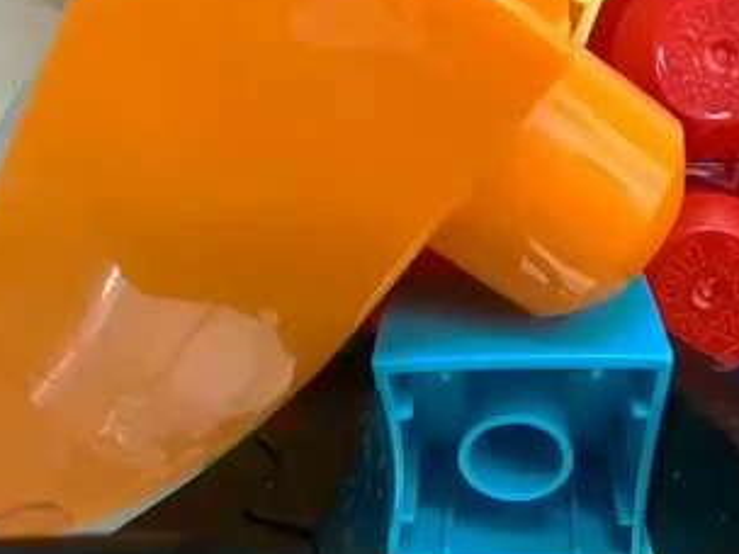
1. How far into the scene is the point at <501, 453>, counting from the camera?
approx. 9.4 cm
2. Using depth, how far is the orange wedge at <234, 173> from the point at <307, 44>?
approx. 1.4 cm
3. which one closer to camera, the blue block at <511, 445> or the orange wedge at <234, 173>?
the orange wedge
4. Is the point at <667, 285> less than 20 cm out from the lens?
yep
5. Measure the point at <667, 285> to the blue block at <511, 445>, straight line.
approx. 3.2 cm
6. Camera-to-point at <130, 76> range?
approx. 7.3 cm
